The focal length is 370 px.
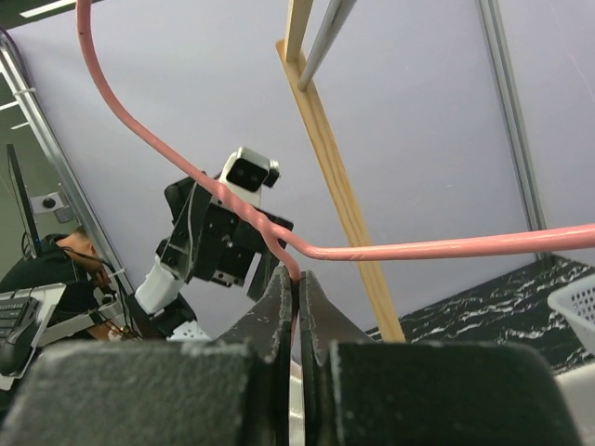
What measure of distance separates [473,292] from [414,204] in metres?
0.275

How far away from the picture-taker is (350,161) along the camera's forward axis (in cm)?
88.8

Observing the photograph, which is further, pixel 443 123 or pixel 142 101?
pixel 443 123

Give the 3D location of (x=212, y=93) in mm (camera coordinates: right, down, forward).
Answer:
(-203, -305, 827)

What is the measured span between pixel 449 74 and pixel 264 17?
1.499 ft

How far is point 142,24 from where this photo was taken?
785 millimetres

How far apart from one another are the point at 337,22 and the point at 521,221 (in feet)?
3.210

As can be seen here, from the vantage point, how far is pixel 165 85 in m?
0.812

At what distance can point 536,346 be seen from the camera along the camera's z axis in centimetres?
68.4

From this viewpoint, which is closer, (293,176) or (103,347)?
(103,347)

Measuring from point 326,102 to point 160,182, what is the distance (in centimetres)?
43.3

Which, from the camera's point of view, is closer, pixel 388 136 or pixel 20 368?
pixel 20 368

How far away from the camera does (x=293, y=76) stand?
355 millimetres

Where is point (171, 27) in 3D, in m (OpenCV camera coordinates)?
(-0.285, -0.439, 0.793)

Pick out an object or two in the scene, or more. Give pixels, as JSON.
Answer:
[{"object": "hanger", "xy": [418, 249]}]

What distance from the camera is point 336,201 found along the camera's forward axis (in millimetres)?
390

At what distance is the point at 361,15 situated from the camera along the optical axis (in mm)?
830

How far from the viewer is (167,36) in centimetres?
79.5
